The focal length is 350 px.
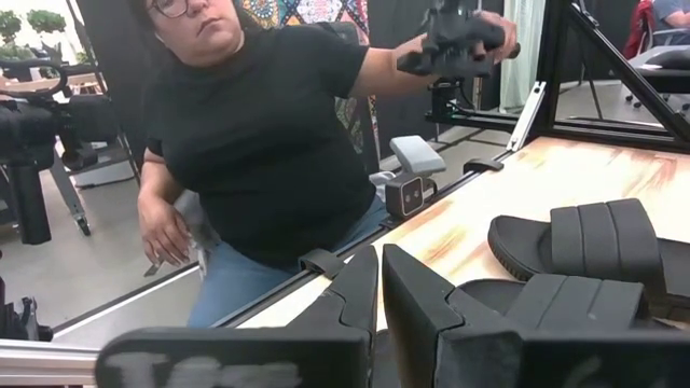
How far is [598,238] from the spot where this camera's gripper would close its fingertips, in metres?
0.27

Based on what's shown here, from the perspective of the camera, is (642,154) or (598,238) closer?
(598,238)

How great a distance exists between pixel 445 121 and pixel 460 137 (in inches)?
97.56

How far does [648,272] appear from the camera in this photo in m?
0.26

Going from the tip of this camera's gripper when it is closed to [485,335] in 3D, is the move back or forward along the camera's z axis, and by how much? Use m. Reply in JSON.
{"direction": "back", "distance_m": 0.064}

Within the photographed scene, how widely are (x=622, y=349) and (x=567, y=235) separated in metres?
0.31

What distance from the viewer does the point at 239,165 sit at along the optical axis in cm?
55.1

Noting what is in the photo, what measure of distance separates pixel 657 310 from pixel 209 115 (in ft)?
1.84

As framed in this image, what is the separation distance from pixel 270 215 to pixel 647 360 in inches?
22.16

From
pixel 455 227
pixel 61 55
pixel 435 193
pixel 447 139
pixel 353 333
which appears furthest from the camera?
pixel 447 139

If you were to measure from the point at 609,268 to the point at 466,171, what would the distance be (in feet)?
1.12

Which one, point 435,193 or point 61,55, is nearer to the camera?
point 435,193

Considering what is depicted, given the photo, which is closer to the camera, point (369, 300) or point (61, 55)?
point (369, 300)

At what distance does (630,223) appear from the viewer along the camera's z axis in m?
0.28

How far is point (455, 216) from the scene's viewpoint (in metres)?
0.45

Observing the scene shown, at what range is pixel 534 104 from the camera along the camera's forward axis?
0.65 meters

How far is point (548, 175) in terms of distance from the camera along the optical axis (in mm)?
534

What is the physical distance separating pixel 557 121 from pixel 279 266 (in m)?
0.62

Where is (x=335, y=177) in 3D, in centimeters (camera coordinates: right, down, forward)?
(-1.8, -3.2, 60.1)

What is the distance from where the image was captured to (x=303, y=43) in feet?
1.84

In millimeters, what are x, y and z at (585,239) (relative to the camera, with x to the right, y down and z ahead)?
(201, 37, 290)

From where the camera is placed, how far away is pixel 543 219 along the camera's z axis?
0.43 m

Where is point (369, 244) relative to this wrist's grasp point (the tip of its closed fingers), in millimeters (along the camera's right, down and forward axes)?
(16, 38, 298)

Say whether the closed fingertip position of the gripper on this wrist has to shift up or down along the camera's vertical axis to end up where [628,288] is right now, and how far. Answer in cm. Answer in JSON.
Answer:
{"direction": "down", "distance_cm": 4.4}

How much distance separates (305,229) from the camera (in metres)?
0.60

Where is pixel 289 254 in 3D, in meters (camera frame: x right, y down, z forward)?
(-0.098, 0.102, 0.604)

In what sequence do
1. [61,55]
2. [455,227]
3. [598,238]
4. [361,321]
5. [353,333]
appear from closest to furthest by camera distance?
[353,333] → [361,321] → [598,238] → [455,227] → [61,55]
